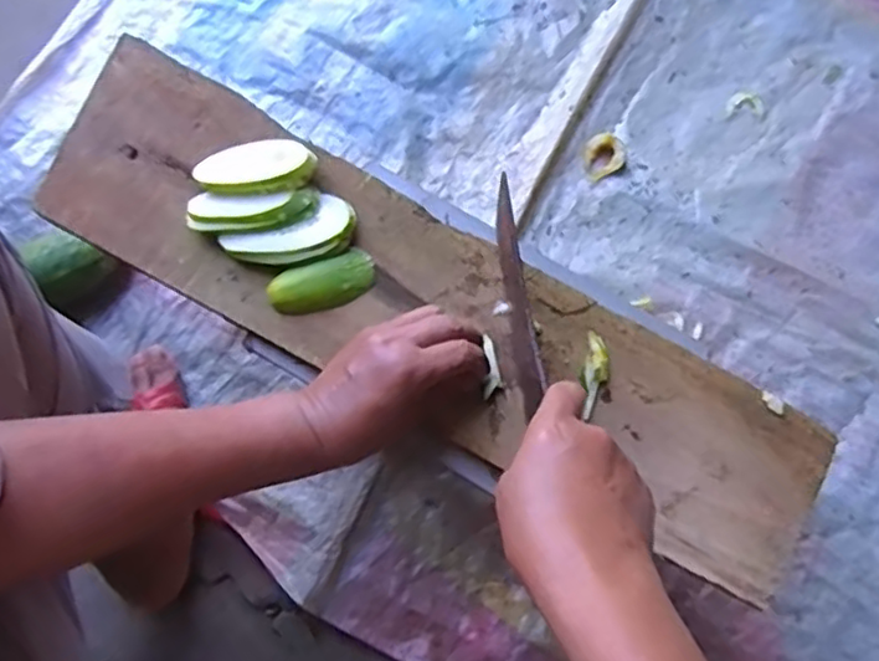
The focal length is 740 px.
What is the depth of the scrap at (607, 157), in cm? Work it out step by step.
Edges: (602, 132), (602, 179)
Actual span ≈ 5.1 cm
Span in the image = 179 − 132 = 47 px
Depth = focal length × actual span ÷ span in the image = 740 × 5.1 ÷ 47 = 80.3 cm
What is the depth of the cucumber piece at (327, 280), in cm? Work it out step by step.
Edges: (269, 302), (374, 266)
Actual span ≈ 8.2 cm
Span in the image = √((374 − 269)² + (302 − 266)²) = 111 px
Depth = focal length × actual span ÷ span in the image = 740 × 8.2 ÷ 111 = 54.7 cm
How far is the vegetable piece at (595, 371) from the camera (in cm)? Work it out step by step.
Edges: (601, 336), (587, 422)
Actual span ≈ 6.2 cm
Span in the image = √((601 − 587)² + (422 − 336)²) = 87 px
Depth = focal length × actual span ÷ span in the image = 740 × 6.2 ÷ 87 = 52.7 cm
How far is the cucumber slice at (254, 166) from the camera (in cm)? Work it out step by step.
Edges: (191, 174), (317, 160)
Actual span ≈ 9.6 cm
Span in the image = √((317 − 191)² + (174 − 160)²) = 127 px
Depth = focal length × actual span ÷ span in the image = 740 × 9.6 ÷ 127 = 55.9 cm
